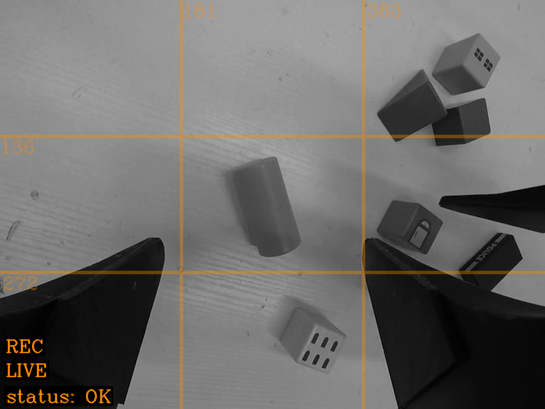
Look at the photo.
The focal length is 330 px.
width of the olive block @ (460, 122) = 28 millimeters
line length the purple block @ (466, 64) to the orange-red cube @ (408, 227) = 129 millimeters
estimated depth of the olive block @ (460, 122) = 250 millimeters
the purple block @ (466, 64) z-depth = 244 millimeters
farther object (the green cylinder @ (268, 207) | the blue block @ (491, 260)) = the blue block
